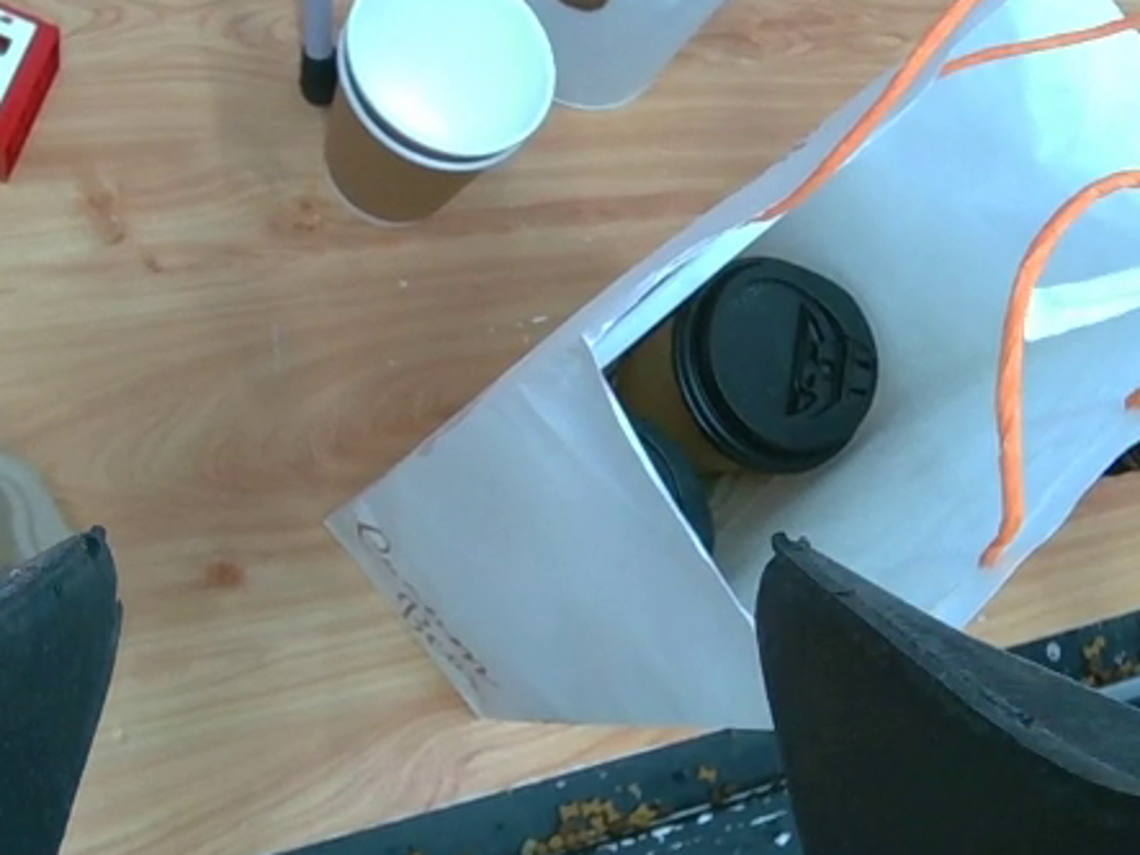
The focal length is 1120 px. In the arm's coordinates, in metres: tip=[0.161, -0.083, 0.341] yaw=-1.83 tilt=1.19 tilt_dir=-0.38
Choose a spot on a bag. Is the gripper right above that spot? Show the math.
Bag: at (901, 212)
Spot straight below the gripper: (193, 689)
Offset right in the image ≈ 0.231 m
Offset up in the image ≈ 0.172 m
Image right, in the arm's axes = (cos(yaw), sin(yaw)) = (cos(-1.83), sin(-1.83)) = (-0.256, -0.967)
Image up, in the arm's axes = (-sin(yaw), cos(yaw)) = (0.967, -0.256)
Move = offset right × image right + offset up × image up = 0.231 × (-0.256, -0.967) + 0.172 × (0.967, -0.256) = (0.107, -0.267) m
Goal = tip + move = (0.161, -0.083) + (0.107, -0.267) = (0.268, -0.350) m
Length of the move = √(0.107² + (-0.267)²) = 0.288 m
Lined up (within 0.02 m)? 0.288 ≥ 0.02, so no
